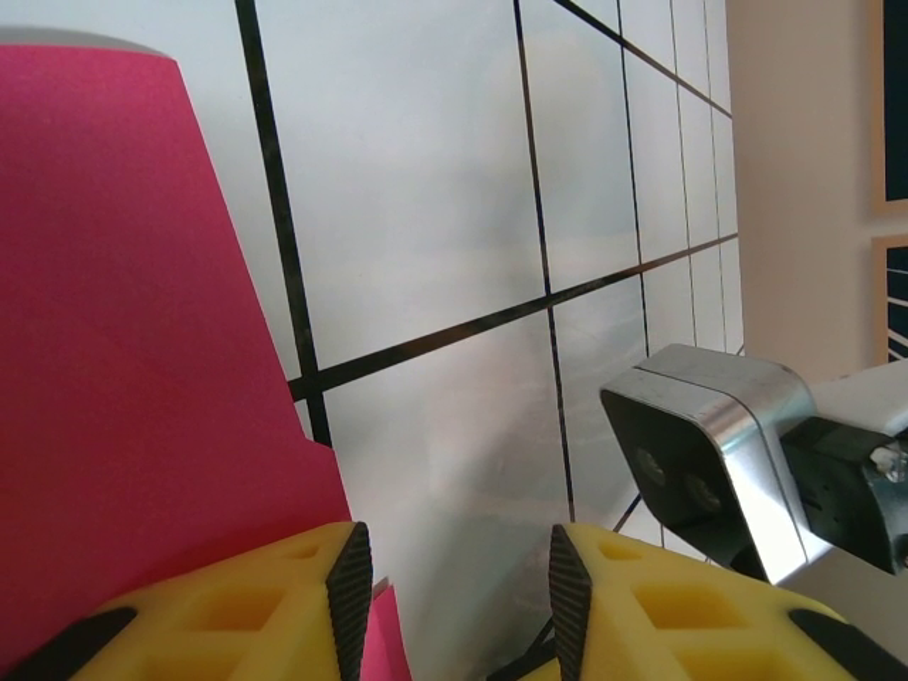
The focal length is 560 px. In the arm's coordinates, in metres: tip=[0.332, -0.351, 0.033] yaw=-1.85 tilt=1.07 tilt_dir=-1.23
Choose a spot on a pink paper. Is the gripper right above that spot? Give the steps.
Pink paper: pixel (156, 453)
Going straight down, the gripper lands at: (351, 526)
Gap right in the picture ~ -0.040 m
Gap up in the picture ~ 0.018 m
Picture right, in the arm's axes = (cos(yaw), sin(yaw)) = (cos(-1.85), sin(-1.85)) = (-0.276, -0.961)
Picture up, in the arm's axes = (-sin(yaw), cos(yaw)) = (0.961, -0.276)
Move = gap right * picture right + gap up * picture up = -0.040 * (-0.276, -0.961) + 0.018 * (0.961, -0.276) = (0.028, 0.033) m
New position = tip + move = (0.332, -0.351) + (0.028, 0.033) = (0.360, -0.318) m
Distance to move = sqrt(0.028**2 + 0.033**2) = 0.043 m
Lined up (within 0.02 m)? 0.043 >= 0.02, so no
